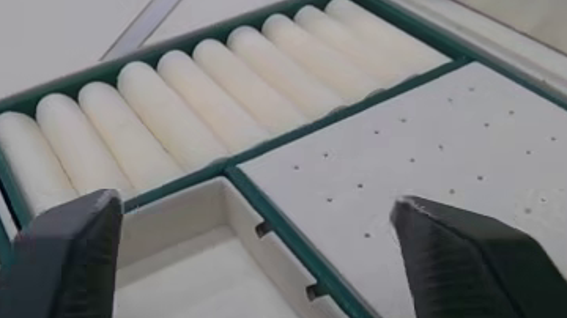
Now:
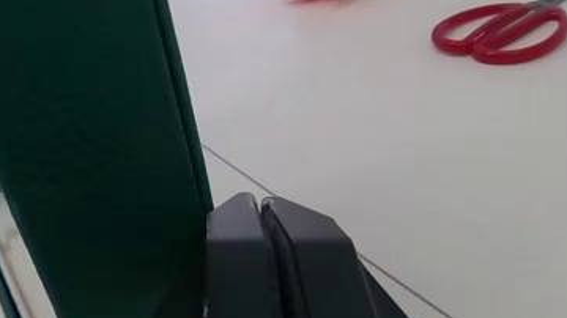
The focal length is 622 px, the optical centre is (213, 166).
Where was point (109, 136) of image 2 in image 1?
moved
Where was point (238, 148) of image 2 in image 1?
hidden
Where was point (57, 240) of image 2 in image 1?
on the gripper
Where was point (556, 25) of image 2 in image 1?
out of view
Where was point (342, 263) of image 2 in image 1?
on the gripper
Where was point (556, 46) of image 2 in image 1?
out of view
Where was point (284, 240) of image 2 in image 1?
on the gripper
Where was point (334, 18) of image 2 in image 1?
out of view
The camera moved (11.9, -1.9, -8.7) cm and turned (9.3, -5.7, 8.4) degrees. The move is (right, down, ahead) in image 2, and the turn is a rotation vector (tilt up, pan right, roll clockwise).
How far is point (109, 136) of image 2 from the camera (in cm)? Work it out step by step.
In image 1: it moved, so can't triangulate
Depth ≈ 7.9 cm
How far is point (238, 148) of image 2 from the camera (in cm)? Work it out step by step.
In image 1: hidden, so can't triangulate
Depth ≈ 39.5 cm
